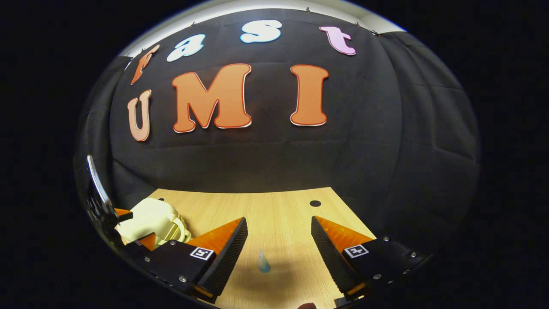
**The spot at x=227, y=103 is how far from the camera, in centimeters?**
46.6 cm

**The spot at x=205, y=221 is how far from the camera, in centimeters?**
44.9 cm

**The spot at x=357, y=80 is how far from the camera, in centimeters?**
45.5 cm

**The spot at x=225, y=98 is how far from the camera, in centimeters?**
45.5 cm

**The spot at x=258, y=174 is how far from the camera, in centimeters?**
62.2 cm

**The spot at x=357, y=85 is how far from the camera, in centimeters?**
46.6 cm

